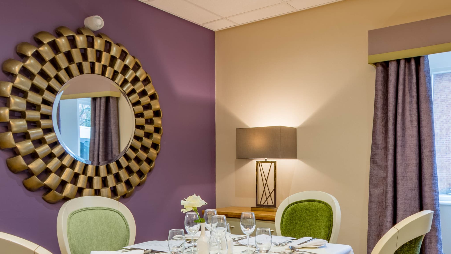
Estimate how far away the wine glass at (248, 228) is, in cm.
205.3
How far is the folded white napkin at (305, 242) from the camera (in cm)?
226.2
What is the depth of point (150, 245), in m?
2.314
